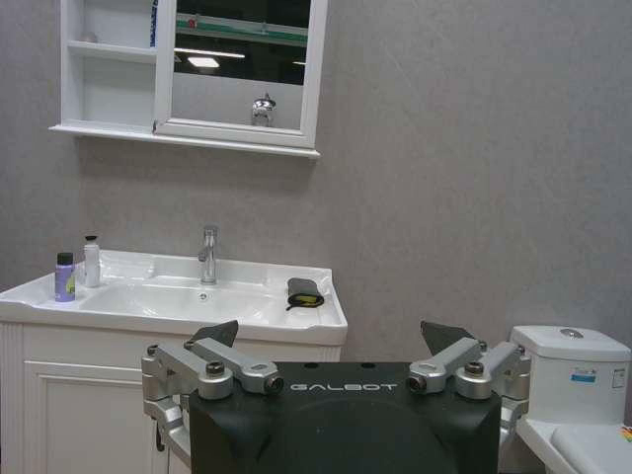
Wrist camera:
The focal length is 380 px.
I'm curious how wide the dark towel is. (in millimeters)
Answer: 91 mm
Range to the white toilet? (in millimeters)
Answer: 1200 mm
I'm trying to figure out if the dark towel or the small purple bottle at 63,277 is closer to the camera. Which?
Answer: The small purple bottle
Could you estimate how far the white bottle at 91,263 is from the camera? (in millimeters)
Answer: 1047 mm
